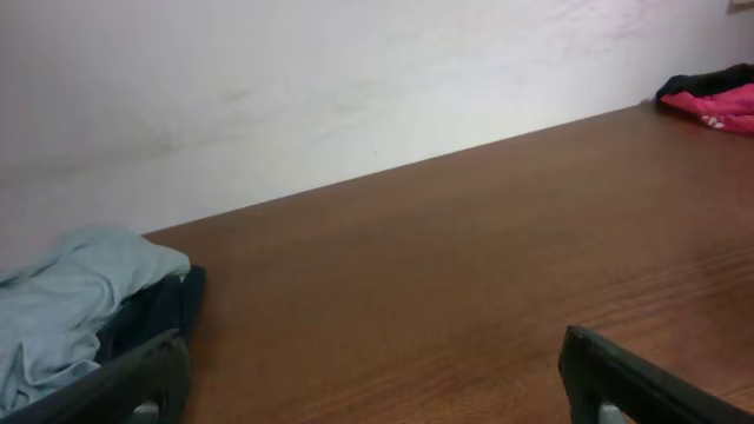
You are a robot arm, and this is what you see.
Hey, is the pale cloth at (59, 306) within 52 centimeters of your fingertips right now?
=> Yes
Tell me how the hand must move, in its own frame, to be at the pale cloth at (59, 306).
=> Left by 25.4 centimeters; down by 12.8 centimeters; forward by 16.6 centimeters
